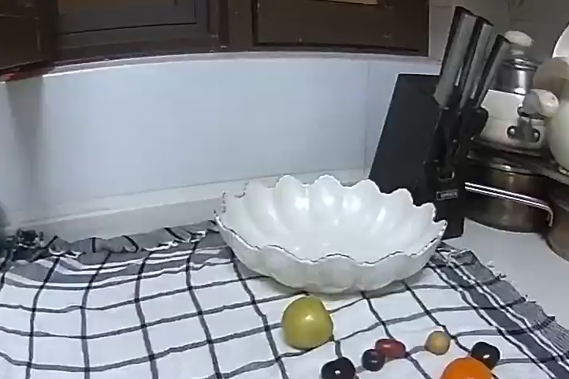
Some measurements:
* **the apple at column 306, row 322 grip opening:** 4.6cm
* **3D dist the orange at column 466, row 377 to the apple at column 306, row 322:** 15.0cm
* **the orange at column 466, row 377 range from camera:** 35.3cm
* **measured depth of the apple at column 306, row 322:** 43.1cm
